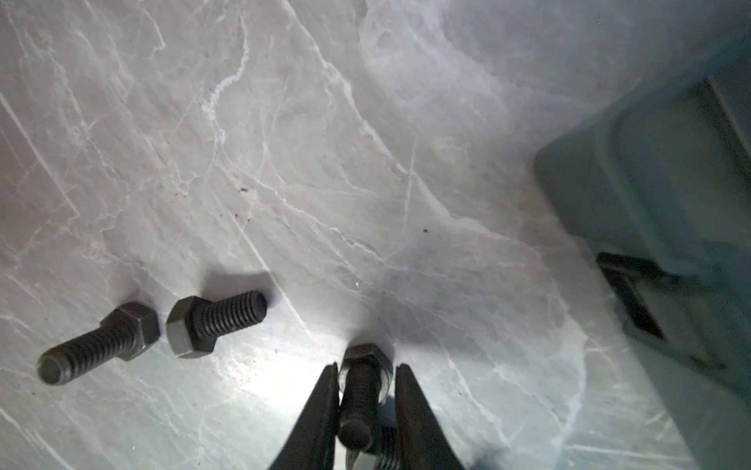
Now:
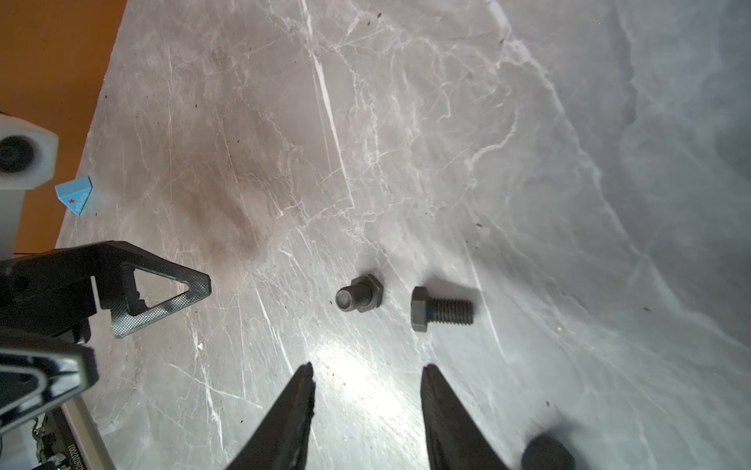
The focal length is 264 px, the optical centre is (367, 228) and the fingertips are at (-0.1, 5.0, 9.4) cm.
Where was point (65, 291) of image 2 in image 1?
out of view
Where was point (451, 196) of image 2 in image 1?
[200, 160]
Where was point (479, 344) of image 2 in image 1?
[285, 337]
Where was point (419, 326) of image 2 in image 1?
[188, 353]
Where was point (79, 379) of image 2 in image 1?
out of view
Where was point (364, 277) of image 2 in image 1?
[115, 313]
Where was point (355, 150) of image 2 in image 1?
[51, 129]
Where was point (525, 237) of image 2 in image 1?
[296, 188]
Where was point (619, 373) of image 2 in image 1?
[418, 308]
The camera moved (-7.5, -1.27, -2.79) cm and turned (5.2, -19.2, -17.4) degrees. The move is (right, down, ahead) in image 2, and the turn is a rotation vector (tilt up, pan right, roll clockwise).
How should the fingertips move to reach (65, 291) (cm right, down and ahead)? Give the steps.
Match in image 1: out of view, so can't triangulate
Depth ≈ 17.4 cm
Right of the camera ≈ -20.0 cm
Down from the camera ≈ 3.9 cm
From the fingertips = (right, down, depth) - fingertips = (-20.0, 3.9, 17.4) - (-0.1, 5.0, 9.4) = (-19.9, -1.1, 8.0) cm
Between the fingers? no
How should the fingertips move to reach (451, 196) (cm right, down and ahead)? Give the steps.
Match in image 1: (200, 160)
Lens distortion: small
Corrected for the turn = (200, 160) rotated by (-5.2, 19.2, 17.4) degrees = (326, 164)
Disparity in x = 326 - 451 = -125 px
Pixels from centre = 326 - 367 = -41 px
Depth = (focal length * move right - pixels from centre * move ahead) / disparity = (264 * (-7.5) - (-41) * (-2.79)) / (-125) = (-1980 - 114.39) / (-125) = -2094.39 / (-125) = 16.8 cm
Right of the camera ≈ 5.4 cm
Down from the camera ≈ -1.9 cm
From the fingertips = (right, down, depth) - fingertips = (5.4, -1.9, 16.8) - (-0.1, 5.0, 9.4) = (5.5, -6.9, 7.4) cm
Between the fingers? no
